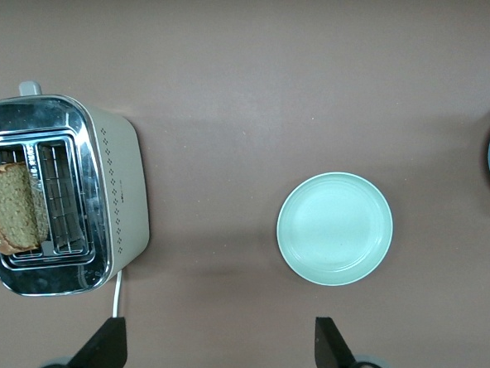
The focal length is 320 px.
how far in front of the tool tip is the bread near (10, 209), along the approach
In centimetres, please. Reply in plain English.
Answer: For the fingertips to be even with the bread near (10, 209), the arm must advance 20.6 cm.
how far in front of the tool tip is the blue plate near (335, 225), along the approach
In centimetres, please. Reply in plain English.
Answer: For the fingertips to be even with the blue plate near (335, 225), the arm must advance 40.2 cm.
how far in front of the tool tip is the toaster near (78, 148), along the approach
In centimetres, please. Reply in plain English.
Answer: For the fingertips to be even with the toaster near (78, 148), the arm must advance 22.6 cm.
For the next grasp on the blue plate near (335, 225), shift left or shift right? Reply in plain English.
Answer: To center on the blue plate near (335, 225), the arm must translate right.
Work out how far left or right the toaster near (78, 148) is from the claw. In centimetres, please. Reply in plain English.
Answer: Measured left/right from the fingertips, the toaster near (78, 148) sits 18.5 cm to the left.
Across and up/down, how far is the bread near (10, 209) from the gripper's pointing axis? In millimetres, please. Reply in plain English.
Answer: The sideways and vertical offset from the gripper's axis to the bread near (10, 209) is 257 mm to the left and 36 mm up.
